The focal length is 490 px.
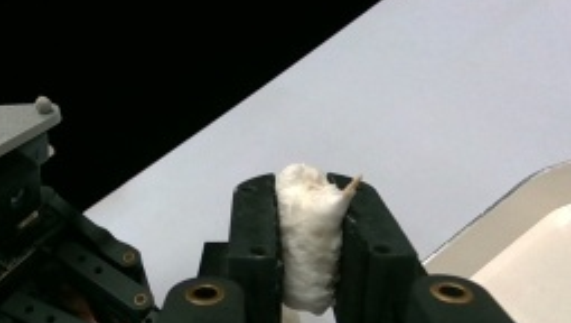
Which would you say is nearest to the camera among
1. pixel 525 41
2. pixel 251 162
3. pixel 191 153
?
pixel 525 41

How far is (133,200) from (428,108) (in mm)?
277

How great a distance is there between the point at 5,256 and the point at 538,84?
0.295 m

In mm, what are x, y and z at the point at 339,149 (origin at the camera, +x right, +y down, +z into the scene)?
(37, -8, 347)

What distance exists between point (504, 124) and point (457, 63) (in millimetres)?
90

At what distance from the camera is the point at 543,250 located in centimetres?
20.4

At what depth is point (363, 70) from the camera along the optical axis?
427 millimetres

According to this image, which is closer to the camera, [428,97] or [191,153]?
[428,97]

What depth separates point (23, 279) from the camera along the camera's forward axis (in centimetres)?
19.9

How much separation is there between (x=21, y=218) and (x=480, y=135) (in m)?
0.242

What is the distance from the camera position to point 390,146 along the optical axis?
31.8 cm

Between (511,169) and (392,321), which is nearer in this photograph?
(392,321)

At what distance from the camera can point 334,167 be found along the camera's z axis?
0.331 meters

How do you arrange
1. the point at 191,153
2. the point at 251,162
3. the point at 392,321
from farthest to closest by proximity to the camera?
1. the point at 191,153
2. the point at 251,162
3. the point at 392,321

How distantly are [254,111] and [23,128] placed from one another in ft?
0.987

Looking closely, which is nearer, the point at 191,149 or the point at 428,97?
the point at 428,97

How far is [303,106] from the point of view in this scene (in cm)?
43.0

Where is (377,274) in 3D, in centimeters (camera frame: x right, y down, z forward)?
(1.4, 1.8, 7.7)

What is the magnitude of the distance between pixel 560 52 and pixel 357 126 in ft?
0.437

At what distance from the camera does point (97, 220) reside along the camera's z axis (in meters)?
0.456

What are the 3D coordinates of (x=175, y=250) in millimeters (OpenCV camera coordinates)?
(-80, 64, 348)

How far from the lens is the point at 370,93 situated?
0.390m

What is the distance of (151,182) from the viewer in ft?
1.519
